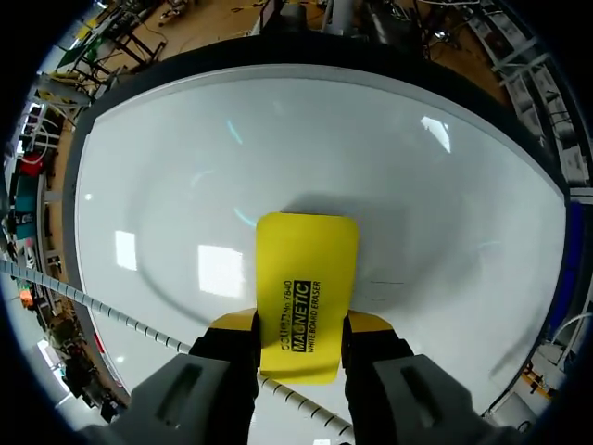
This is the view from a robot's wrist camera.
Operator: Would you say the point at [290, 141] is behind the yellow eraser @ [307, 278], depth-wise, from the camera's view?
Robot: Yep
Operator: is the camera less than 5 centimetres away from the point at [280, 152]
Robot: Nope
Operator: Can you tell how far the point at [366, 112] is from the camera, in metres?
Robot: 0.111 metres
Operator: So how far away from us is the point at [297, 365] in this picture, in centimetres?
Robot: 8.6 centimetres
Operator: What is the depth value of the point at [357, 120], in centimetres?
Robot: 11.2 centimetres
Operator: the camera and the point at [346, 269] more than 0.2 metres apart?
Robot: Nope
